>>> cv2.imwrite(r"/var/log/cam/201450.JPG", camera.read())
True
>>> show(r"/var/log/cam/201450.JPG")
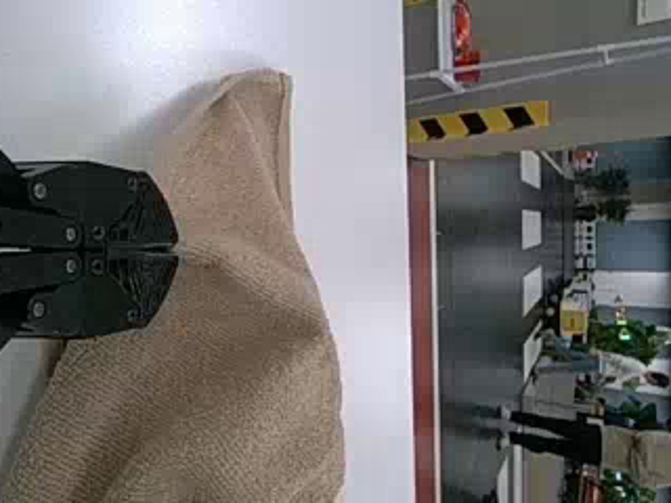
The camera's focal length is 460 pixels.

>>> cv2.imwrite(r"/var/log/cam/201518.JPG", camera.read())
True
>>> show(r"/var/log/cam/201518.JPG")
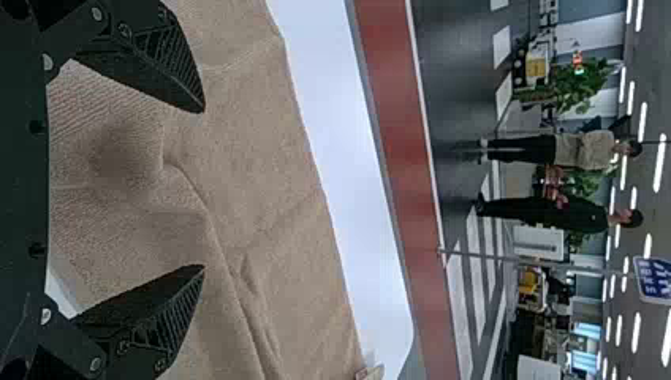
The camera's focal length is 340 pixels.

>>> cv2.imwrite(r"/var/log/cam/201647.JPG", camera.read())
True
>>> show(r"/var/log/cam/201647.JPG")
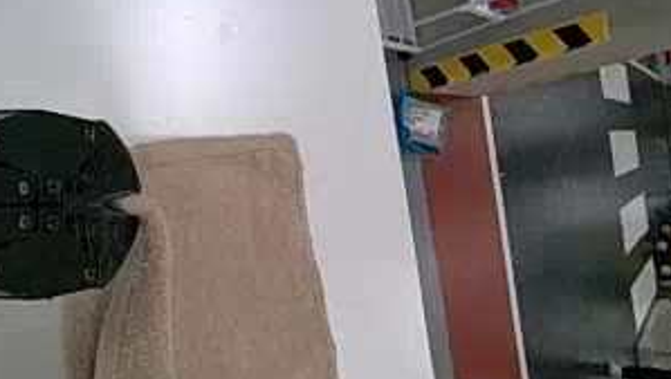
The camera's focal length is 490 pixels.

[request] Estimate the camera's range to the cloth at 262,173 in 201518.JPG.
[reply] Depth: 0.36 m.
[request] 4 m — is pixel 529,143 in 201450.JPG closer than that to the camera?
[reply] yes
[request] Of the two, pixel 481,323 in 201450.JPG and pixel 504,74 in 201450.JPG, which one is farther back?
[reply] Pixel 481,323 in 201450.JPG is further.
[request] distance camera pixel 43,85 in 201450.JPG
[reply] Roughly 0.21 m.
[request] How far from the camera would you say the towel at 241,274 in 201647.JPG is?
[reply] Approximately 0.37 m.
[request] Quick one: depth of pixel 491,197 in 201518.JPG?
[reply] Its depth is about 5.74 m.
